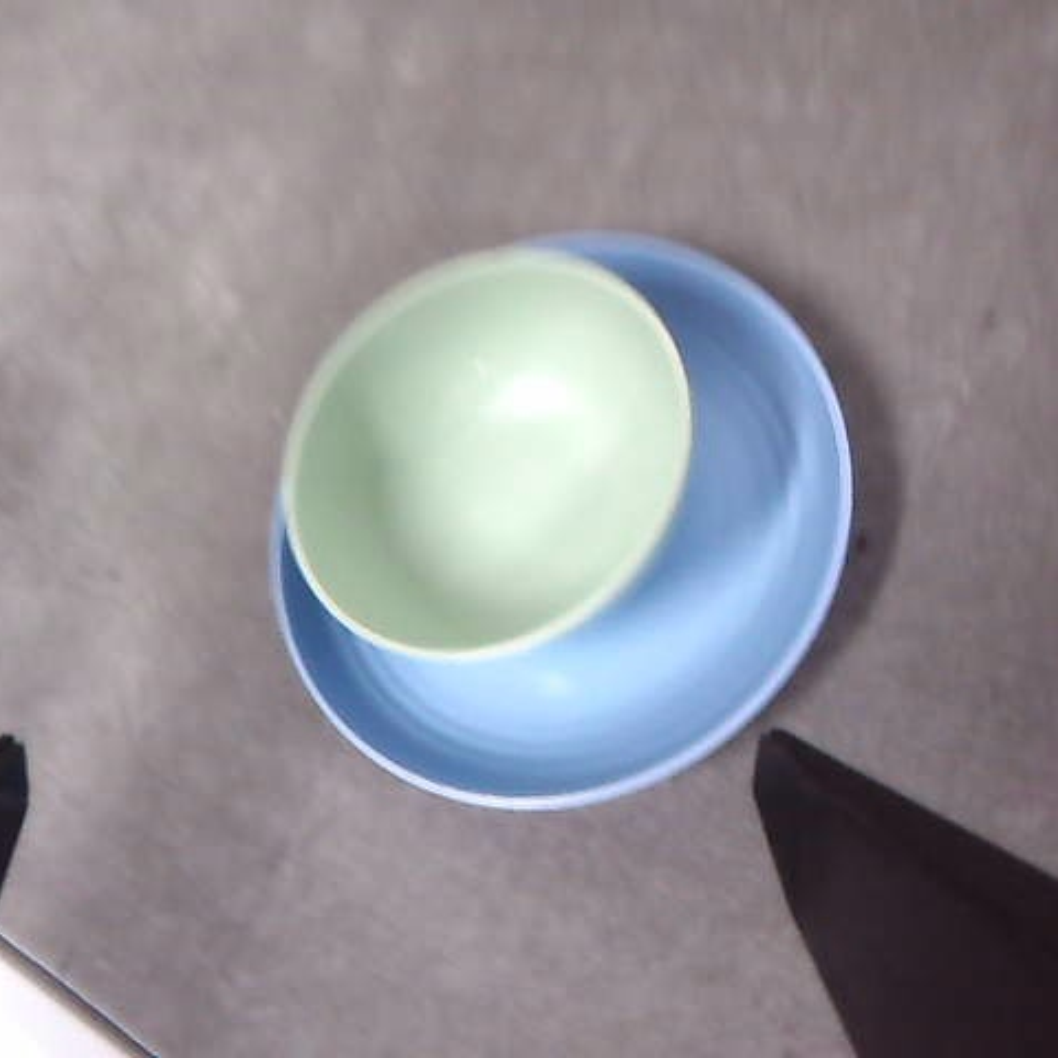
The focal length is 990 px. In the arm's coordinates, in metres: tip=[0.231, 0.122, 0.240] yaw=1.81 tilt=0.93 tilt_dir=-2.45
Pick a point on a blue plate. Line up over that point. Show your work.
Blue plate: pixel (585, 717)
Going straight down, the gripper lands at: (751, 896)
Offset right in the picture ≈ -0.041 m
Offset up in the picture ≈ 0.054 m
Picture right, in the arm's axes = (cos(yaw), sin(yaw)) = (cos(1.81), sin(1.81)) = (-0.237, 0.972)
Picture up, in the arm's axes = (-sin(yaw), cos(yaw)) = (-0.972, -0.237)
Move = offset right × picture right + offset up × picture up = -0.041 × (-0.237, 0.972) + 0.054 × (-0.972, -0.237) = (-0.043, -0.053) m
Target = tip + move = (0.231, 0.122) + (-0.043, -0.053) = (0.188, 0.069) m
Length of the move = √((-0.043)² + (-0.053)²) = 0.068 m
Lined up before moving (within 0.02 m)? 0.068 ≥ 0.02, so no
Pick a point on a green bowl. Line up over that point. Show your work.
Green bowl: pixel (488, 452)
Going straight down, the gripper lands at: (751, 896)
Offset right in the picture ≈ -0.067 m
Offset up in the picture ≈ 0.154 m
Picture right, in the arm's axes = (cos(yaw), sin(yaw)) = (cos(1.81), sin(1.81)) = (-0.237, 0.972)
Picture up, in the arm's axes = (-sin(yaw), cos(yaw)) = (-0.972, -0.237)
Move = offset right × picture right + offset up × picture up = -0.067 × (-0.237, 0.972) + 0.154 × (-0.972, -0.237) = (-0.134, -0.102) m
Target = tip + move = (0.231, 0.122) + (-0.134, -0.102) = (0.097, 0.020) m
Length of the move = √((-0.134)² + (-0.102)²) = 0.168 m
Lined up before moving (within 0.02 m)? 0.168 ≥ 0.02, so no
